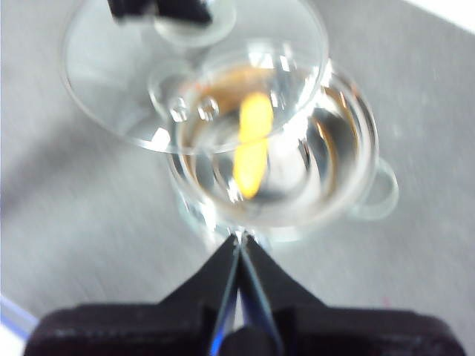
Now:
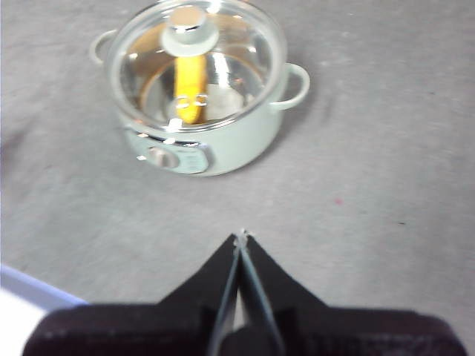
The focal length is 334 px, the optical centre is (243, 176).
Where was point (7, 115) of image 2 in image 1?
[30, 117]
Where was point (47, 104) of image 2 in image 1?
[78, 113]
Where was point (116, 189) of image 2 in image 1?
[147, 240]
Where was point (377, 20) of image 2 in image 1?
[462, 91]
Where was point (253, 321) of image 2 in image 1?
on the gripper
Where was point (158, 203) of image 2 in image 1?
[192, 267]
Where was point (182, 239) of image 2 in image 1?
hidden
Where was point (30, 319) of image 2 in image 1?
out of view
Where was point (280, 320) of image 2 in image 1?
on the gripper
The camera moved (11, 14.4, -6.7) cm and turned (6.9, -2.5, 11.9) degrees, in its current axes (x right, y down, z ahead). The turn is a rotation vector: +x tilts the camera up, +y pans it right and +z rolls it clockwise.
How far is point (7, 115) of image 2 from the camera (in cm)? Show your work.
Match in image 1: (30, 117)
Lens distortion: small
Corrected for the turn = (30, 117) rotated by (-6.9, 2.5, -11.9) degrees = (48, 201)
Disparity in y = 201 - 115 = 86 px
Pixels from centre = 201 - 176 = 25 px
Depth = (focal length * move down - pixels from centre * move ahead) / disparity = (334 * 14.4 - 25 * (-6.7)) / 86 = (4809.6 - (-167.5)) / 86 = 4977.1 / 86 = 57.9 cm
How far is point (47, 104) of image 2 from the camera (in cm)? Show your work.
Match in image 1: (78, 113)
Lens distortion: small
Corrected for the turn = (78, 113) rotated by (-6.9, 2.5, -11.9) degrees = (92, 187)
Disparity in y = 187 - 104 = 83 px
Pixels from centre = 187 - 176 = 11 px
Depth = (focal length * move down - pixels from centre * move ahead) / disparity = (334 * 14.4 - 11 * (-6.7)) / 83 = (4809.6 - (-73.7)) / 83 = 4883.3 / 83 = 58.8 cm
